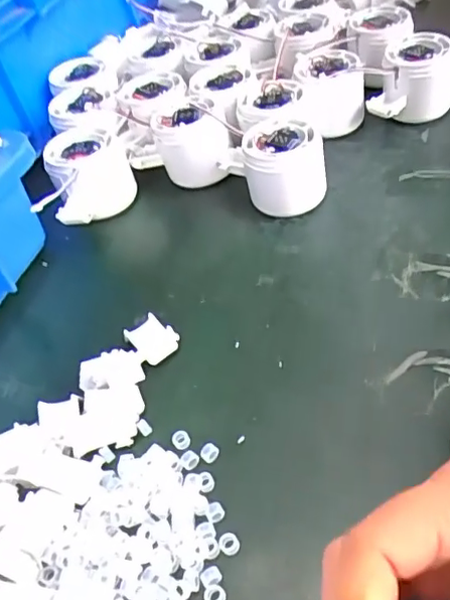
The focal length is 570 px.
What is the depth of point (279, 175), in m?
0.396
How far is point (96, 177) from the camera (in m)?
0.409
